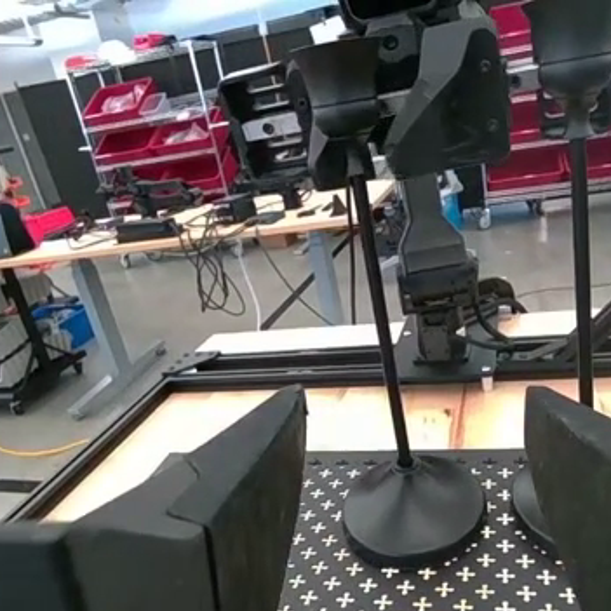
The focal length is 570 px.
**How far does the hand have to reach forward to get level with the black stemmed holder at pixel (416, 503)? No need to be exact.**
Still 28 cm.

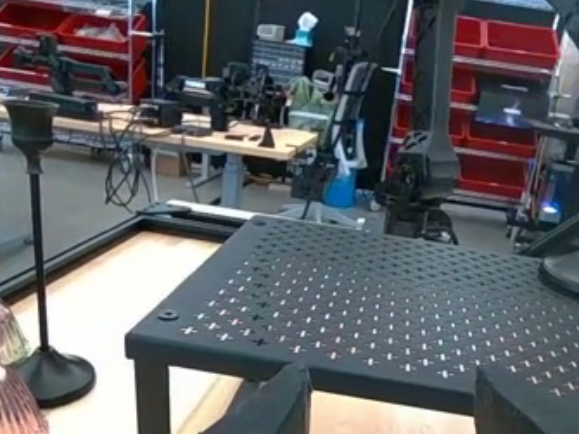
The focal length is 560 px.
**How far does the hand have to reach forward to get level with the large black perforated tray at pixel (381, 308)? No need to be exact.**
Still 18 cm.

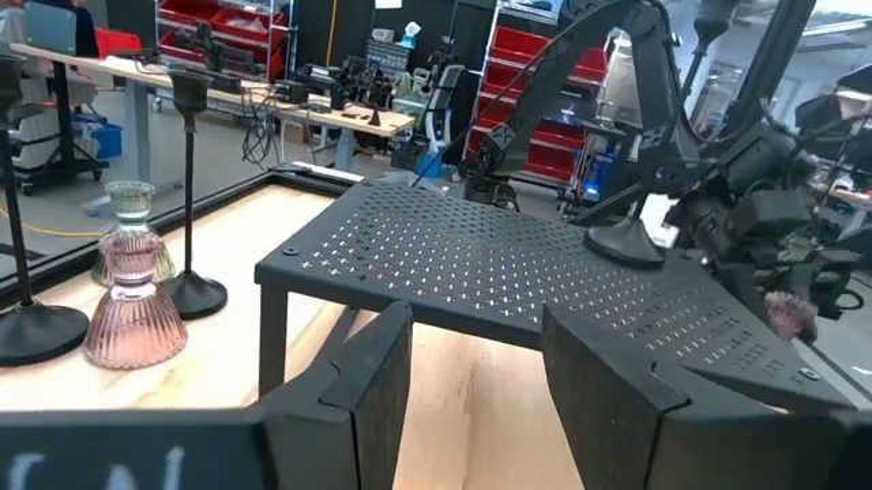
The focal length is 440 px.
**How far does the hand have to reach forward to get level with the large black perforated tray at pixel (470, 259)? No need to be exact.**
Still 18 cm.

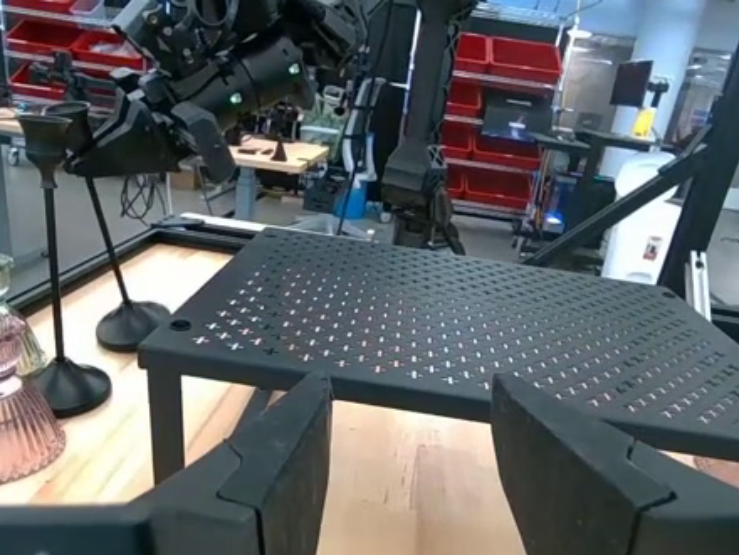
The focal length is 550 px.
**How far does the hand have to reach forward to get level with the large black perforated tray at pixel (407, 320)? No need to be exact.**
Still 18 cm.

